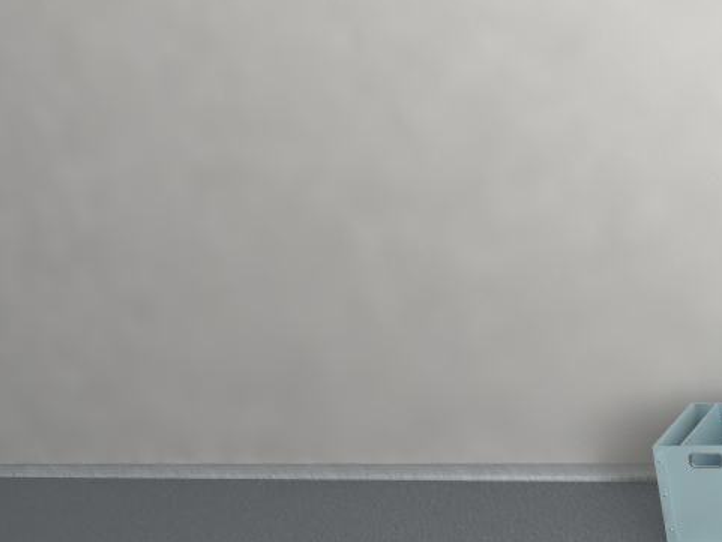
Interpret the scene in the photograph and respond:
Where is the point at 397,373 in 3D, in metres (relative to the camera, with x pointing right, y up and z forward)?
(0.08, -0.23, 3.06)

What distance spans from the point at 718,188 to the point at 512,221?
43 cm

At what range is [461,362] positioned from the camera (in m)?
2.97

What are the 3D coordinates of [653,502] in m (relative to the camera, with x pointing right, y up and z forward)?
(0.58, -0.46, 2.68)

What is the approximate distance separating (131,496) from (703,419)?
1.51 meters

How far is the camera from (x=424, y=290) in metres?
2.98

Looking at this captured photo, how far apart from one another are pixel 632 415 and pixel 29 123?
170 cm

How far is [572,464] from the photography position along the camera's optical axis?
9.50 feet

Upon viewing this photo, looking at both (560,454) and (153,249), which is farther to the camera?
(153,249)

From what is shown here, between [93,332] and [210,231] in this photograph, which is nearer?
[210,231]

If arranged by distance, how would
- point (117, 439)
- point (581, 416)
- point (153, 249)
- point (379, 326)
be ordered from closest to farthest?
1. point (581, 416)
2. point (379, 326)
3. point (153, 249)
4. point (117, 439)

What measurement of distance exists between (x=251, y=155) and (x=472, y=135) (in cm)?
56

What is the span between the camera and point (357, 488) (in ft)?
10.1

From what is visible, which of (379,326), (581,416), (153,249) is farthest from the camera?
(153,249)

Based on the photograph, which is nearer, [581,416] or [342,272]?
[581,416]

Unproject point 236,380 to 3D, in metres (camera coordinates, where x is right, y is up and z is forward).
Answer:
(-0.31, -0.27, 3.30)

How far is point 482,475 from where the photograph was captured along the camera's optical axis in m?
2.99

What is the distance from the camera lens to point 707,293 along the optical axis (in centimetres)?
267

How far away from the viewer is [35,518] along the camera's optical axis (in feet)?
10.9

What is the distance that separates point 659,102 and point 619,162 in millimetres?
142

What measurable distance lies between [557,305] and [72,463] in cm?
154

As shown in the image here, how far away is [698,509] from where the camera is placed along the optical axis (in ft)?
7.92

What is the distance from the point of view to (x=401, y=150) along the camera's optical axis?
2.92 m
